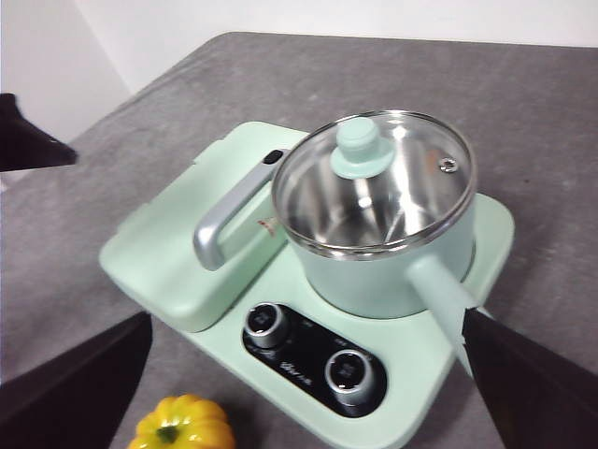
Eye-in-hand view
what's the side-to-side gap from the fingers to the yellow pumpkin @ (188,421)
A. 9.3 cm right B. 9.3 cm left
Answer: B. 9.3 cm left
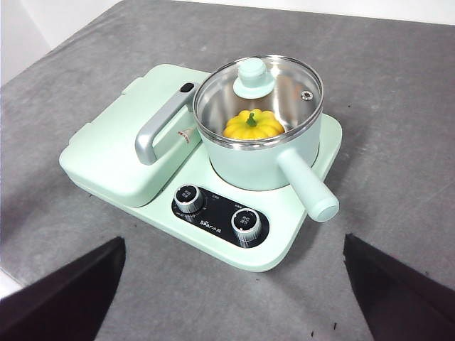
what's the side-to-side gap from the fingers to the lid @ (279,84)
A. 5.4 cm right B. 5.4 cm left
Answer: A. 5.4 cm right
